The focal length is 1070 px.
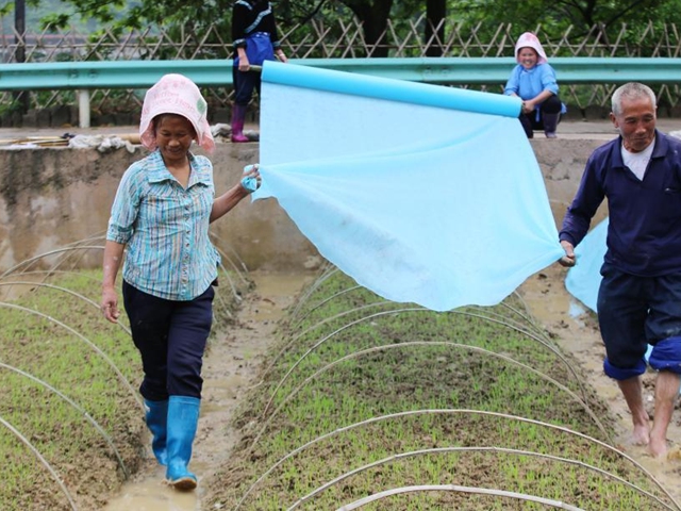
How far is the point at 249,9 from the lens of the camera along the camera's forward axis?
859cm

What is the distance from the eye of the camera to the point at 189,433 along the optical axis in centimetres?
472

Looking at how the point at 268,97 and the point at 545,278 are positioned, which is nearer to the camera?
the point at 268,97

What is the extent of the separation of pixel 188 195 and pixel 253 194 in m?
0.46

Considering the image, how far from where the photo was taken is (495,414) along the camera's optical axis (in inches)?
155

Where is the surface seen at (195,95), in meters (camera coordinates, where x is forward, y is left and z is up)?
(4.55, 0.61, 0.67)

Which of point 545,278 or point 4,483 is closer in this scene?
point 4,483

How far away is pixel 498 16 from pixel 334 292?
6.62 metres

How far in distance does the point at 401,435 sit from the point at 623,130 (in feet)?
5.66

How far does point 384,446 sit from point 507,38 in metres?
9.16

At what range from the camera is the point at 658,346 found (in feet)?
16.0

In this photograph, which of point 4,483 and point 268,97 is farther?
point 268,97

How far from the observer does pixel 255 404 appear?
580 cm

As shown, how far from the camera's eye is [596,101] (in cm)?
1243

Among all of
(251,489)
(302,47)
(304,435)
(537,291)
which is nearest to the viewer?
(251,489)

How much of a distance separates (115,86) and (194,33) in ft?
6.00

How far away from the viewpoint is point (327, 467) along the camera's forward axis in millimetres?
4679

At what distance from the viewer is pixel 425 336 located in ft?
21.5

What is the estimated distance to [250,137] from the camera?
30.2 ft

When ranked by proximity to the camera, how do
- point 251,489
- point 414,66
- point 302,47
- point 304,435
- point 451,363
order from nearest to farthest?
point 251,489, point 304,435, point 451,363, point 414,66, point 302,47

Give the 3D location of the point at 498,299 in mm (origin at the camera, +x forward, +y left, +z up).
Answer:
(5047, -745, -208)

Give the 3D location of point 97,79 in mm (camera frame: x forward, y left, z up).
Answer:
(10462, 2350, 1703)

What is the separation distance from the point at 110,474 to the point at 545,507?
1.98 m
